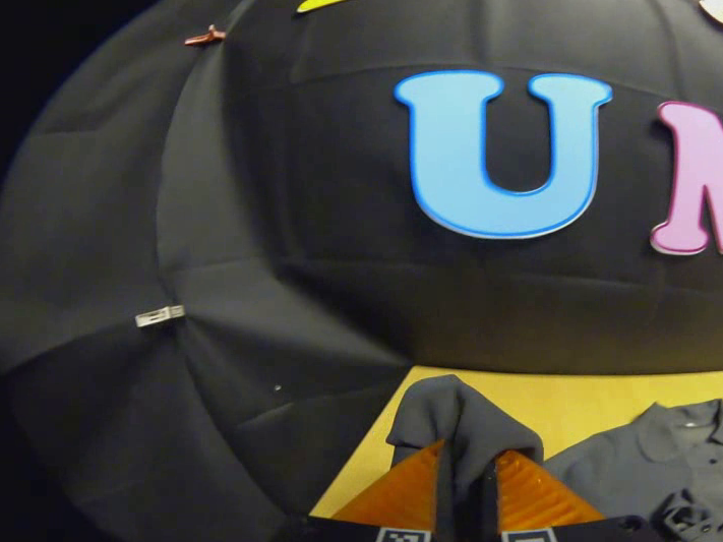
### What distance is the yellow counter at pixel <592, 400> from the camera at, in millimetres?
About 440 mm from the camera.

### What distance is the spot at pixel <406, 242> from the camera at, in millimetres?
About 525 mm from the camera.

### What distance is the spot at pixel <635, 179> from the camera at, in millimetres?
About 341 mm from the camera.

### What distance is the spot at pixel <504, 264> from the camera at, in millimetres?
About 479 mm from the camera.

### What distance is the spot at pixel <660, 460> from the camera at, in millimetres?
About 234 mm from the camera.

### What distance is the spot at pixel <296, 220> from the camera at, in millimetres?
About 585 mm from the camera.

